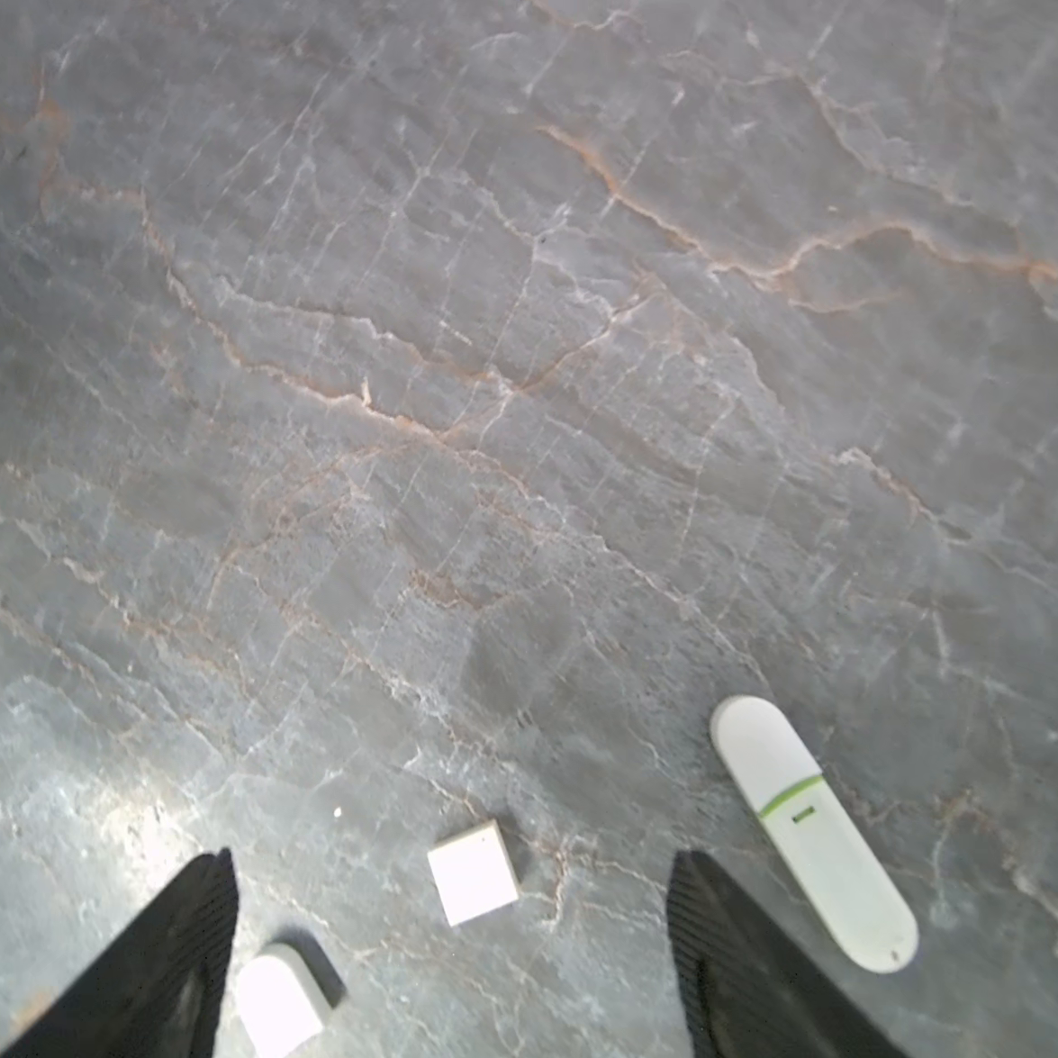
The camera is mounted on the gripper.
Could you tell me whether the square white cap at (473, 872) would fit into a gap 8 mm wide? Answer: No.
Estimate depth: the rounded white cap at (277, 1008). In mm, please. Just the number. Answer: 145
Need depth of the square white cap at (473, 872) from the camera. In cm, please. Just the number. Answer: 14.4
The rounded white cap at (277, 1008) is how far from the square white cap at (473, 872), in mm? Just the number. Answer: 56
